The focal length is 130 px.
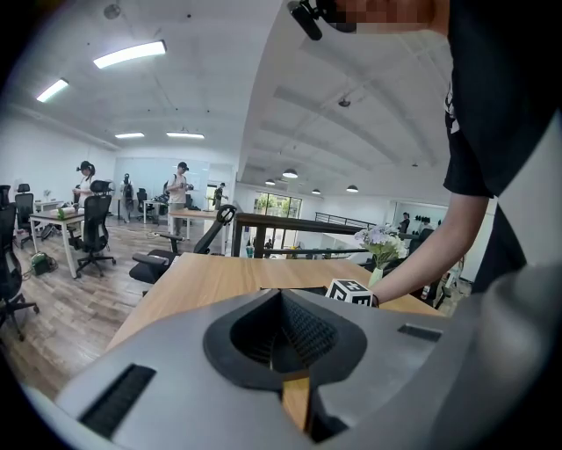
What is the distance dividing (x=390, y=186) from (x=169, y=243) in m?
8.170

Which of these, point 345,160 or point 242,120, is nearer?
point 242,120

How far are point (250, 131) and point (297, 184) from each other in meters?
5.022

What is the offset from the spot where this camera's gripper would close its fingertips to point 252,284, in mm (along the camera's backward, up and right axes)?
(-432, -202, -134)

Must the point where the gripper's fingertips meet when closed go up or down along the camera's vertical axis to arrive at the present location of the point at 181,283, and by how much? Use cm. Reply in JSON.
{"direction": "down", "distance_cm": 17.6}

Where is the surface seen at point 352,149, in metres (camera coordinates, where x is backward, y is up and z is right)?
(-4.270, 2.873, 2.681)

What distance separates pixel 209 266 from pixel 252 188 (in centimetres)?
605.2

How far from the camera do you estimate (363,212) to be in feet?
20.405

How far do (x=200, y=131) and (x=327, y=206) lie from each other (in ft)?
23.492

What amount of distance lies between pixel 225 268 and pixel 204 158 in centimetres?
524.3

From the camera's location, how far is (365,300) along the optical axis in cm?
21.9

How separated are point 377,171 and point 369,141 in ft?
8.035

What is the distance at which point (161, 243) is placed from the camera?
7.689ft

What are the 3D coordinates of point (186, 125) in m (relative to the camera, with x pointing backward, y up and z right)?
(-3.384, 3.521, -3.320)

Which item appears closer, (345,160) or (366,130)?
(366,130)

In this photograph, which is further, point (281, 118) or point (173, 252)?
point (281, 118)

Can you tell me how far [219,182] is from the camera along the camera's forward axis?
4.820m

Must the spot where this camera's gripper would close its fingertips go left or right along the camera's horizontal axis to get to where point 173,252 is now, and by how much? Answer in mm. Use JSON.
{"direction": "left", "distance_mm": 1168}

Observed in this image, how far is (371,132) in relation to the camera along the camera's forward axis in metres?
3.045

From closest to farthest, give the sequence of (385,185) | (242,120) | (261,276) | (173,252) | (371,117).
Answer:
(261,276) → (173,252) → (371,117) → (242,120) → (385,185)

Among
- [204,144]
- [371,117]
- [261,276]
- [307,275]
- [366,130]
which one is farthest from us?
[204,144]

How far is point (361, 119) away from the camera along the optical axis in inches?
105.19

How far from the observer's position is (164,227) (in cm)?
340.4

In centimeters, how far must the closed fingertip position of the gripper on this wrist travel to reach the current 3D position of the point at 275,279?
54.9

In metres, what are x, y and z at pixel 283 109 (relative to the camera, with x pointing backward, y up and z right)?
(-2.917, 3.154, 0.044)

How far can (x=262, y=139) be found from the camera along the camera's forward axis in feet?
14.709

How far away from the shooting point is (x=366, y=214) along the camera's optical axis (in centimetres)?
612.2
